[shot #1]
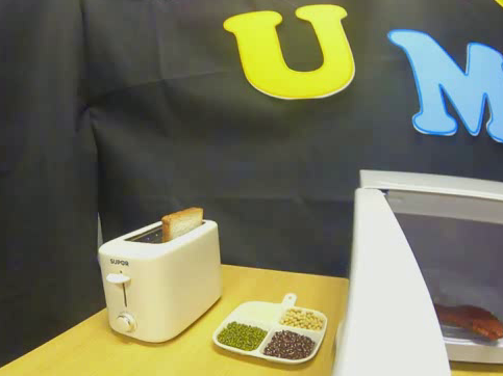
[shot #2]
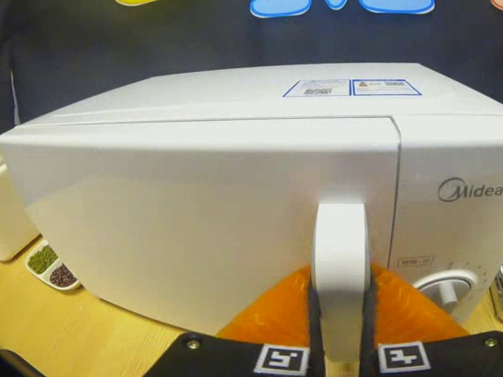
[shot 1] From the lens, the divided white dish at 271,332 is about 0.472 m away.
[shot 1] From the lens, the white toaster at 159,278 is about 0.429 m away.
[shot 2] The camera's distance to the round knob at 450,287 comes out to 0.127 m.
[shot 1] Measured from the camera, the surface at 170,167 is 0.897 m away.
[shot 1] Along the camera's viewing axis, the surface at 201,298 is 0.531 m out.
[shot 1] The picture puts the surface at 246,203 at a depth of 0.851 m.
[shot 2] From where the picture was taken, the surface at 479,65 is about 0.385 m away.
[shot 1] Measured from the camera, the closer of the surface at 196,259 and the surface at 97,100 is the surface at 196,259.
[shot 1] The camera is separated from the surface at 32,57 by 0.731 m.
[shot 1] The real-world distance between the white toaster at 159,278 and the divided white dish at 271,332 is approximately 0.196 m.
